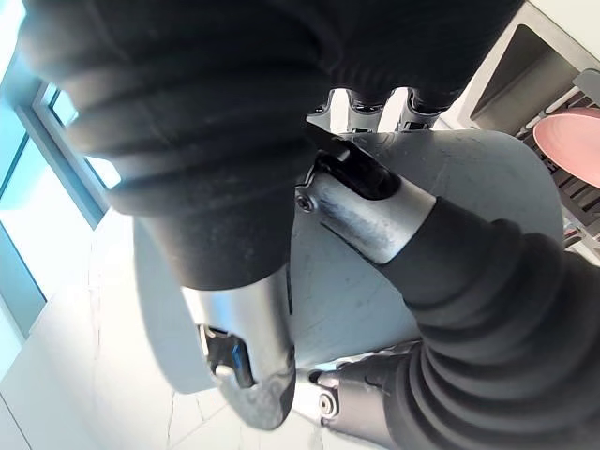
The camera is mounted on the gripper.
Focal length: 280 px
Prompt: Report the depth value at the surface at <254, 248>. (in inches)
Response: 2.4

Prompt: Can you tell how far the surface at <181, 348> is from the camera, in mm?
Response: 93

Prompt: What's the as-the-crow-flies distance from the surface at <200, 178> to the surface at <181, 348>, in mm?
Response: 66

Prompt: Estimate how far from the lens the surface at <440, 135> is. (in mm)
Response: 124

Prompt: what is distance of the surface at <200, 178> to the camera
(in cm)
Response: 5.1

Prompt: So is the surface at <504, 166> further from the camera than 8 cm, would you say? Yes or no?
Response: Yes

